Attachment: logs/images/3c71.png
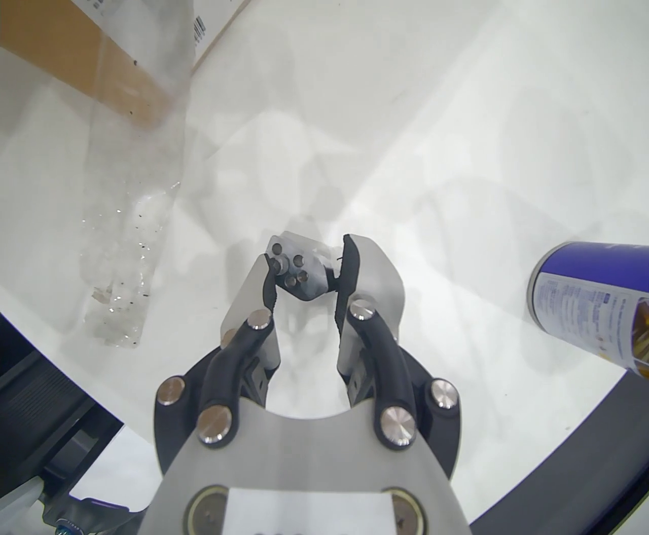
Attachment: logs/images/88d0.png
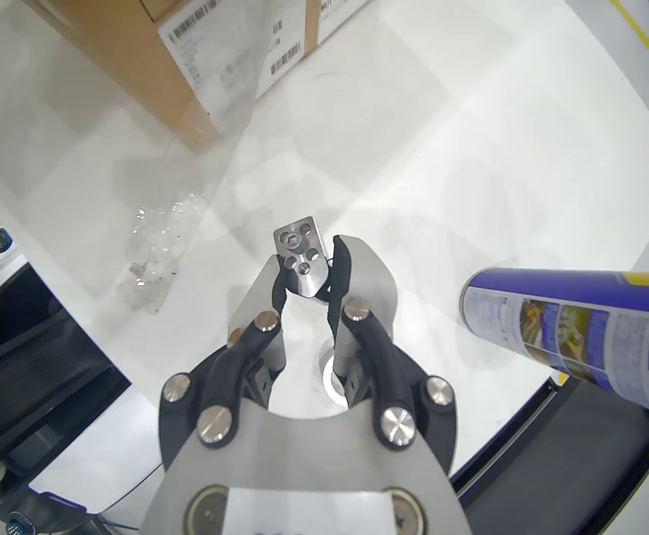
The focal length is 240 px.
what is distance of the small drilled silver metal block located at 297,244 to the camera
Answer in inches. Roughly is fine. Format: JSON {"value_in": 5}
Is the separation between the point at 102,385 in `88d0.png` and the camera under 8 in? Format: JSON {"value": false}
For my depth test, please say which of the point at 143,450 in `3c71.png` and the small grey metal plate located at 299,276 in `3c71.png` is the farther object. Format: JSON {"value": "point at 143,450 in `3c71.png`"}
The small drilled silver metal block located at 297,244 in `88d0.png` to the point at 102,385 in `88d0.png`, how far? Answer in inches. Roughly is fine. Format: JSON {"value_in": 25}
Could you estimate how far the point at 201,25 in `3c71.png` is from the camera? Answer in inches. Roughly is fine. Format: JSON {"value_in": 5}
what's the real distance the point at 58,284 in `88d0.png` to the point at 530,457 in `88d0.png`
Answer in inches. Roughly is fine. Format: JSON {"value_in": 30}
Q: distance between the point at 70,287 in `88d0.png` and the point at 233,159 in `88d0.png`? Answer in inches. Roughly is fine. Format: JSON {"value_in": 7}
